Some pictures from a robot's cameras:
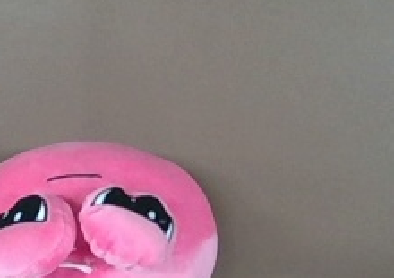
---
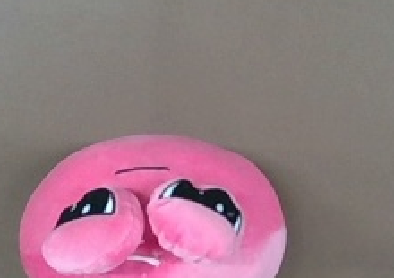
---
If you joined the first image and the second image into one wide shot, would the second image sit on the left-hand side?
Yes.
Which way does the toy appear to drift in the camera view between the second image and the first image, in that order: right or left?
Left.
